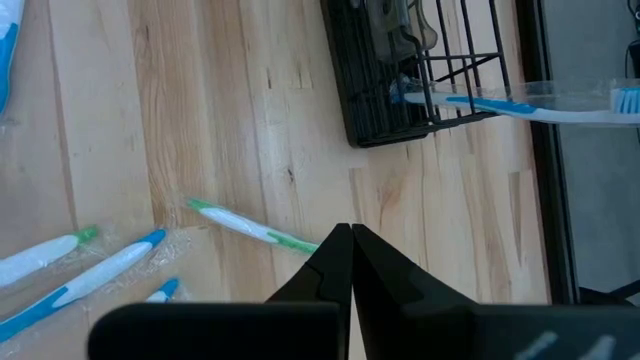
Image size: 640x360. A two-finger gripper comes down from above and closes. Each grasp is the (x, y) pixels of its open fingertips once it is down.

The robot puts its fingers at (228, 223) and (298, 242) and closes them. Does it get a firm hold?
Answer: No

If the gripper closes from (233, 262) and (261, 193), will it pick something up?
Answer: Yes

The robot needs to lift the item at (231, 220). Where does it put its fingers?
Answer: [[234, 259], [266, 198]]

